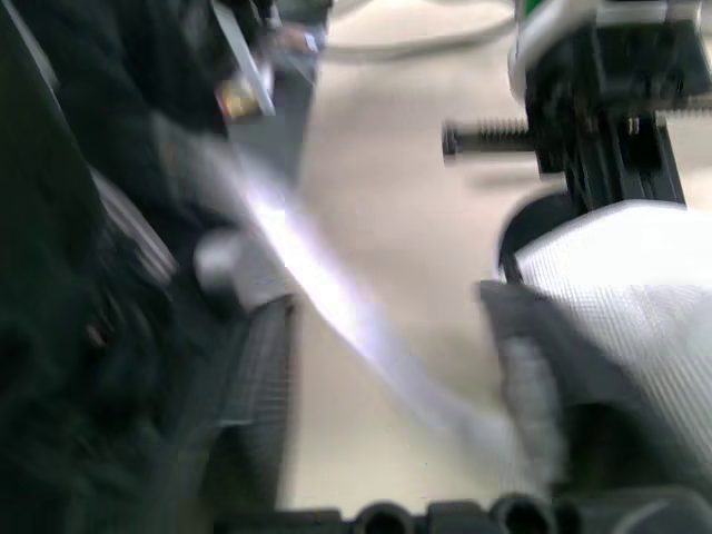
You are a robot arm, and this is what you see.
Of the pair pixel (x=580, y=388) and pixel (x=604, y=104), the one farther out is pixel (x=604, y=104).
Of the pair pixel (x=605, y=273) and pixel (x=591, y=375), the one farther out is pixel (x=605, y=273).
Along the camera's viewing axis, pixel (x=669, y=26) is 0.119 m out.
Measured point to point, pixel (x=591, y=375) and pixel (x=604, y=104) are 0.093 m apart.
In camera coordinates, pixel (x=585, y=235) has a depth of 0.123 m.
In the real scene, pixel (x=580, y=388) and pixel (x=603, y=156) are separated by 0.098 m, point to point.
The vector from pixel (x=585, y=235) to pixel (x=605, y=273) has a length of 0.016 m.
